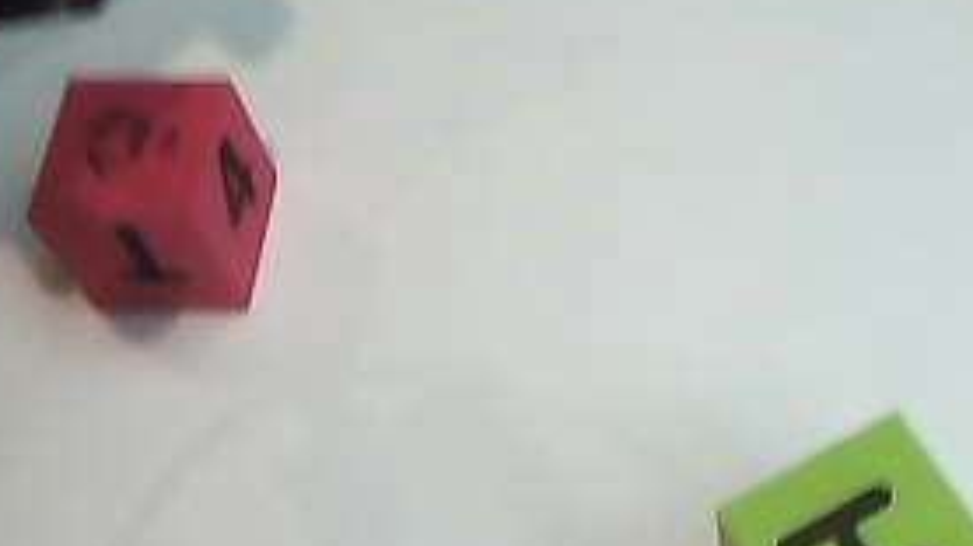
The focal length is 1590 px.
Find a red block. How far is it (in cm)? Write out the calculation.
Location: (155, 190)
Edges: (36, 192), (271, 192)
Span in pixels = 271 − 36 = 235 px
Actual span ≈ 7.0 cm
Depth = focal length × actual span / span in pixels = 1590 × 7.0 / 235 = 47.4 cm
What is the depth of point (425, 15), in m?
0.537
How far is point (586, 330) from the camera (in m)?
0.466
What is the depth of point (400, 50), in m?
0.531
